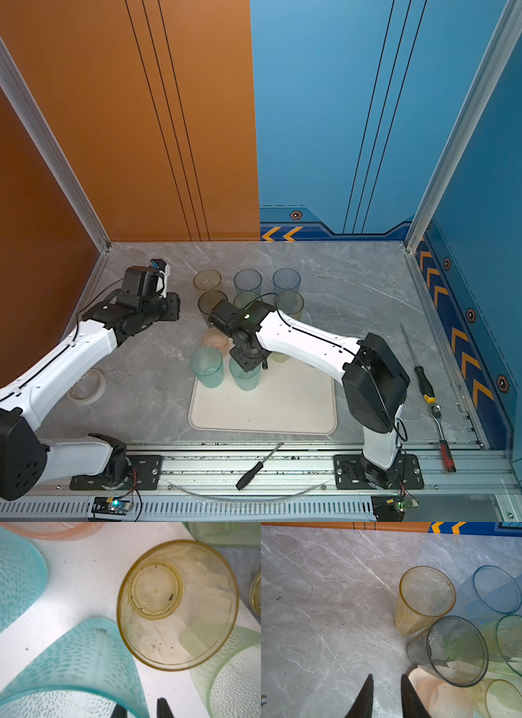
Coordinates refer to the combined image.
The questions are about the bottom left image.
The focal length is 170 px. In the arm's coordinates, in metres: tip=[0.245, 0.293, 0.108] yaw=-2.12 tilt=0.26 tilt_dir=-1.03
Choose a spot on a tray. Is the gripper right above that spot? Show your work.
Tray: at (81, 579)
Where the gripper would land: (132, 639)
Gap right in the image ≈ -0.047 m
Gap up in the image ≈ 0.060 m
Image right, in the arm's axes = (cos(yaw), sin(yaw)) = (cos(-2.12), sin(-2.12)) = (-0.522, -0.853)
Image up, in the arm's axes = (-sin(yaw), cos(yaw)) = (0.853, -0.522)
Move = gap right × image right + gap up × image up = -0.047 × (-0.522, -0.853) + 0.060 × (0.853, -0.522) = (0.076, 0.009) m
Goal = tip + move = (0.245, 0.293) + (0.076, 0.009) = (0.321, 0.302) m
Distance to move = √(0.076² + 0.009²) = 0.077 m
Lined up (within 0.02 m)? 0.077 ≥ 0.02, so no
